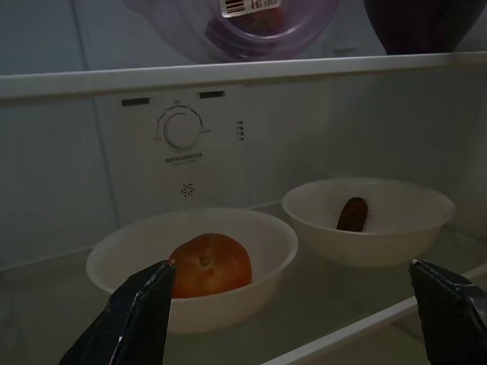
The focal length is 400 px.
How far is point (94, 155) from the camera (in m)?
0.42
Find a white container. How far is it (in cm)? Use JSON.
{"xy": [321, 200], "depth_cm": 44.7}
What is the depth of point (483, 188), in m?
0.40
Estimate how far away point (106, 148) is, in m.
0.43
